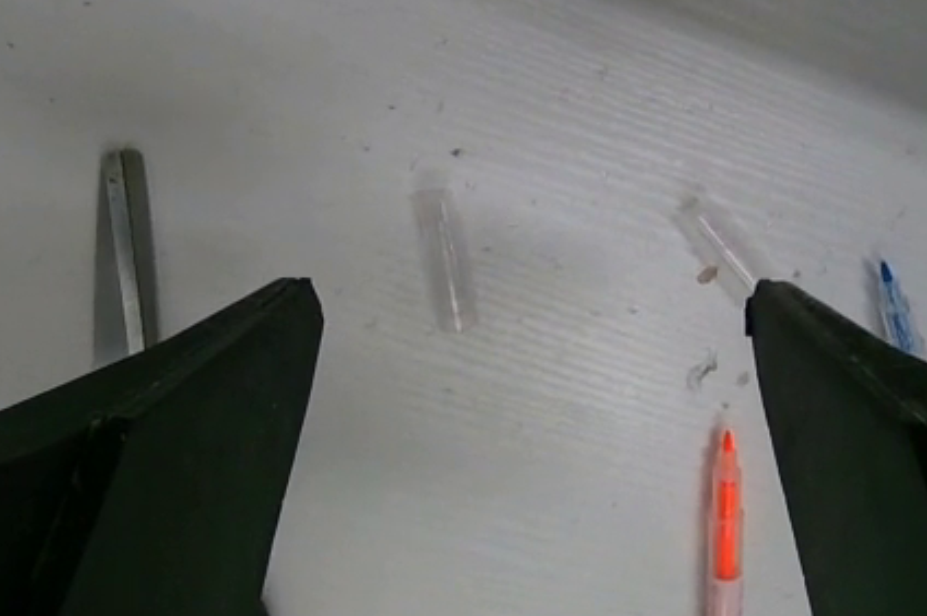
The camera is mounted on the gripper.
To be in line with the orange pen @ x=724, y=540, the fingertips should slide 5.0 centimeters to the right.
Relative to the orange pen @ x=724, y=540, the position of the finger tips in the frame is higher.
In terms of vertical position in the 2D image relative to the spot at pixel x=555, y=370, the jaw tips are further up.
